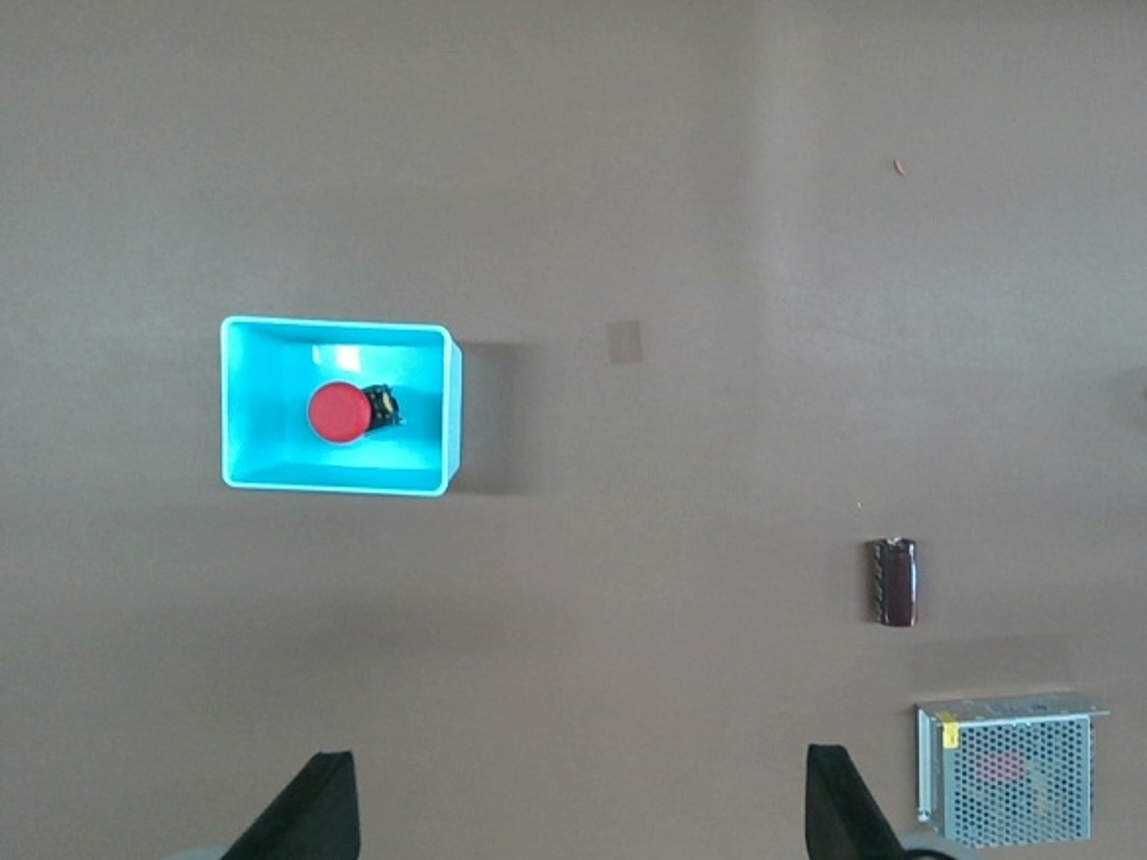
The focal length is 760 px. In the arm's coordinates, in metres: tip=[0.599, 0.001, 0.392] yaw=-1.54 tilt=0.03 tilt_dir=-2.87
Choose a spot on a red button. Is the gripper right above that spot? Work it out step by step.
Red button: at (338, 403)
Spot straight below the gripper: (617, 500)
Offset right in the image ≈ -0.170 m
Offset up in the image ≈ 0.076 m
Image right, in the arm's axes = (cos(yaw), sin(yaw)) = (cos(-1.54), sin(-1.54)) = (0.031, -1.000)
Image up, in the arm's axes = (-sin(yaw), cos(yaw)) = (1.000, 0.031)
Move = offset right * image right + offset up * image up = -0.170 * (0.031, -1.000) + 0.076 * (1.000, 0.031) = (0.071, 0.172) m
Goal = tip + move = (0.599, 0.001) + (0.071, 0.172) = (0.670, 0.173) m
Length of the move = sqrt(0.071^2 + 0.172^2) = 0.186 m
Lined up (within 0.02 m)? 0.186 >= 0.02, so no
